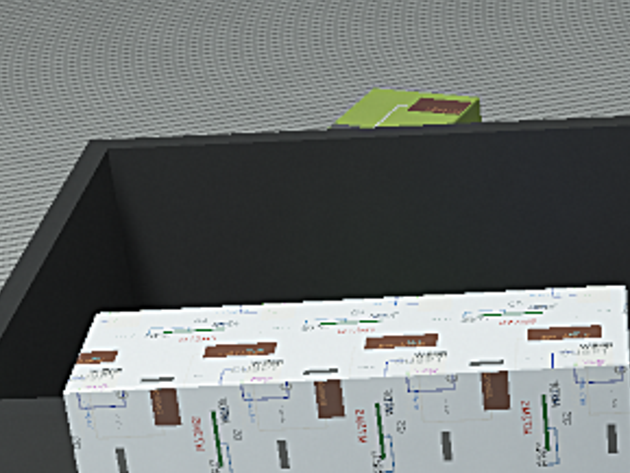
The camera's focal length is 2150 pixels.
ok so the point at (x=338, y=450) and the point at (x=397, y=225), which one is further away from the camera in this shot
the point at (x=397, y=225)

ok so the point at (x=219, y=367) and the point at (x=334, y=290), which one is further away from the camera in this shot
the point at (x=334, y=290)

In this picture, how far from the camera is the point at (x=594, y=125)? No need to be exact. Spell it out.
one hundred fifteen centimetres

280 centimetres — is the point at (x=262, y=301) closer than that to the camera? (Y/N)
Y

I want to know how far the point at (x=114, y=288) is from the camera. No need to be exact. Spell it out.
one hundred twenty centimetres

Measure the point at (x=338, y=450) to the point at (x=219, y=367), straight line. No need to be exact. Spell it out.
five centimetres

